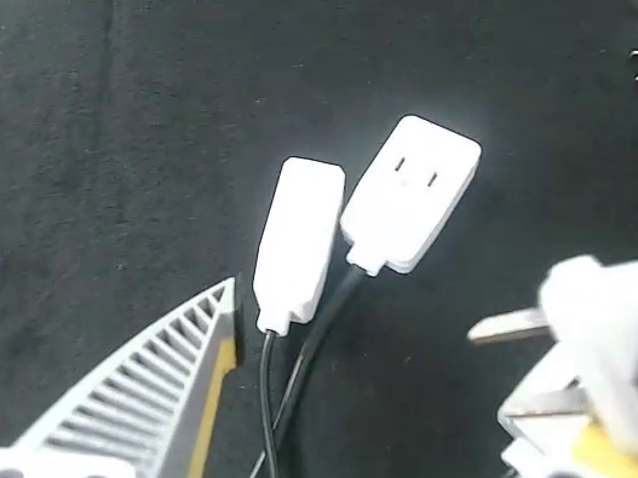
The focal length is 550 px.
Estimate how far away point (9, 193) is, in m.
0.238
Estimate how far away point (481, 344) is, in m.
0.178
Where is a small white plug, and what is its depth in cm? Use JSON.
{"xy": [300, 228], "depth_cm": 18.0}
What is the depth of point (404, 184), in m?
0.188
